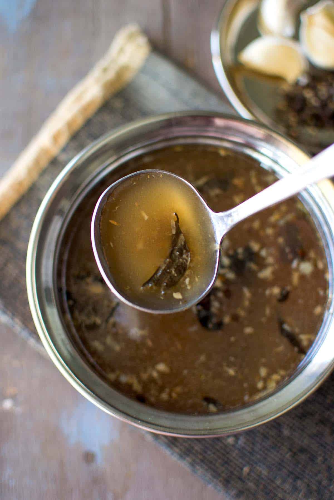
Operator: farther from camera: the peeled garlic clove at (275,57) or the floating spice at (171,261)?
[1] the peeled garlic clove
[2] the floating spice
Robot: 1
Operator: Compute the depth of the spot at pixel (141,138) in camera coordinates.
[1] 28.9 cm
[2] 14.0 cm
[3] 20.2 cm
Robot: 1
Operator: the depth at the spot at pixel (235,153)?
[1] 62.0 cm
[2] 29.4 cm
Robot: 2
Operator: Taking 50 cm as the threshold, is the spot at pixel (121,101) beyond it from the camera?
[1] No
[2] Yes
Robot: 1
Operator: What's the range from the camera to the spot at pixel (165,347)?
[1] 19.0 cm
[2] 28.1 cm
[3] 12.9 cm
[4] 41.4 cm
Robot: 2
